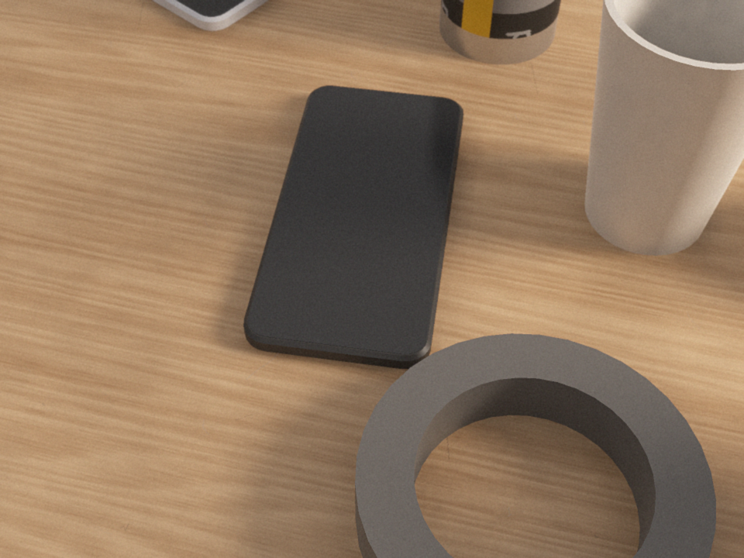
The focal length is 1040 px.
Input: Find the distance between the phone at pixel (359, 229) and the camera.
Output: 41.4cm
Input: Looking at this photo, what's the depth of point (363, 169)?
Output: 43.6cm
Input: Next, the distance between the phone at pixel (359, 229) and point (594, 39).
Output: 17.5cm
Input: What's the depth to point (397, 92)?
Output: 46.7cm
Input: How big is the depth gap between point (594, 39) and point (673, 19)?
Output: 11.1cm
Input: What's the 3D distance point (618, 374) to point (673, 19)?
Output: 14.1cm
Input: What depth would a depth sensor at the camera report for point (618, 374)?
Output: 35.2cm
